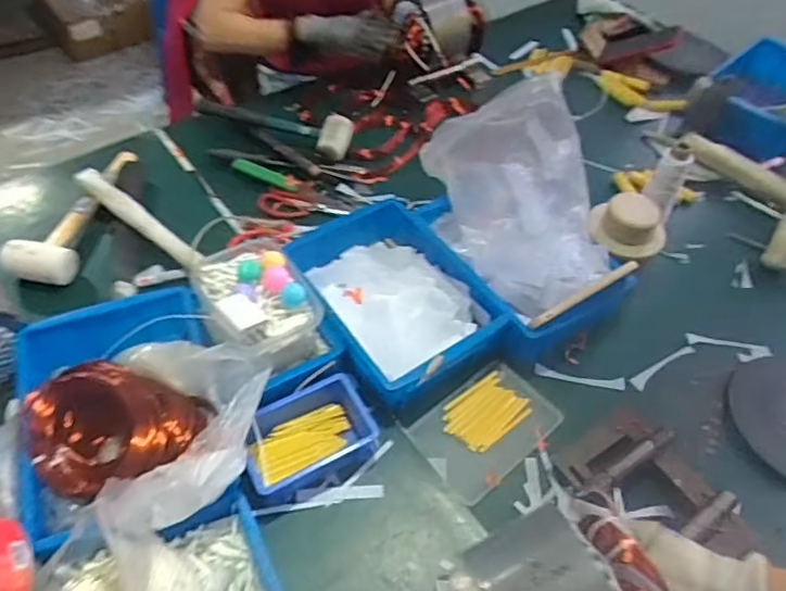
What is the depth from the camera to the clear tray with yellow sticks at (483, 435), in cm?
79.2
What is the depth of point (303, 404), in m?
0.699
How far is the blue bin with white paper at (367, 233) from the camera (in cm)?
85.0
